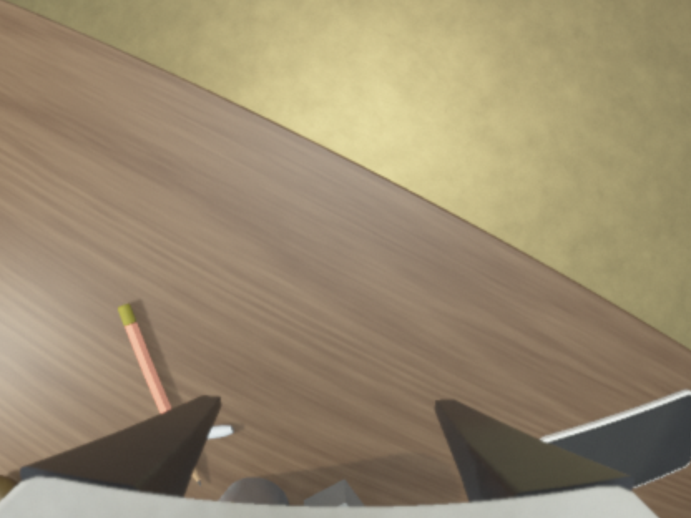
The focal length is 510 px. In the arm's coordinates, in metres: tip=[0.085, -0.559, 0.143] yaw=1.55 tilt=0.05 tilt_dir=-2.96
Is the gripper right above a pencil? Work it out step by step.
Pencil: at (147, 362)
Spot straight below the gripper: (332, 313)
Gap right in the image ≈ -0.130 m
Gap up in the image ≈ -0.039 m
Image right, in the arm's axes = (cos(yaw), sin(yaw)) = (cos(1.55), sin(1.55)) = (0.021, 1.000)
Image up, in the arm's axes = (-sin(yaw), cos(yaw)) = (-1.000, 0.021)
Move = gap right × image right + gap up × image up = -0.130 × (0.021, 1.000) + (-0.039) × (-1.000, 0.021) = (0.036, -0.131) m
New position = tip + move = (0.085, -0.559) + (0.036, -0.131) = (0.121, -0.690) m
Length of the move = √(0.036² + (-0.131)²) = 0.136 m
Lined up (within 0.02 m)? 0.136 ≥ 0.02, so no
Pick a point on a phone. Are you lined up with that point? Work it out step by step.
Phone: at (638, 439)
Spot straight below the gripper: (332, 313)
Gap right in the image ≈ 0.247 m
Gap up in the image ≈ -0.106 m
Image right, in the arm's axes = (cos(yaw), sin(yaw)) = (cos(1.55), sin(1.55)) = (0.021, 1.000)
Image up, in the arm's axes = (-sin(yaw), cos(yaw)) = (-1.000, 0.021)
Move = gap right × image right + gap up × image up = 0.247 × (0.021, 1.000) + (-0.106) × (-1.000, 0.021) = (0.111, 0.245) m
New position = tip + move = (0.085, -0.559) + (0.111, 0.245) = (0.196, -0.314) m
Length of the move = √(0.111² + 0.245²) = 0.269 m
Lined up (within 0.02 m)? 0.269 ≥ 0.02, so no
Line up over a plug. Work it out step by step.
Plug: at (221, 430)
Spot straight below the gripper: (332, 313)
Gap right in the image ≈ -0.077 m
Gap up in the image ≈ -0.087 m
Image right, in the arm's axes = (cos(yaw), sin(yaw)) = (cos(1.55), sin(1.55)) = (0.021, 1.000)
Image up, in the arm's axes = (-sin(yaw), cos(yaw)) = (-1.000, 0.021)
Move = gap right × image right + gap up × image up = -0.077 × (0.021, 1.000) + (-0.087) × (-1.000, 0.021) = (0.085, -0.079) m
New position = tip + move = (0.085, -0.559) + (0.085, -0.079) = (0.170, -0.638) m
Length of the move = √(0.085² + (-0.079)²) = 0.116 m
Lined up before moving (within 0.02 m)? 0.116 ≥ 0.02, so no
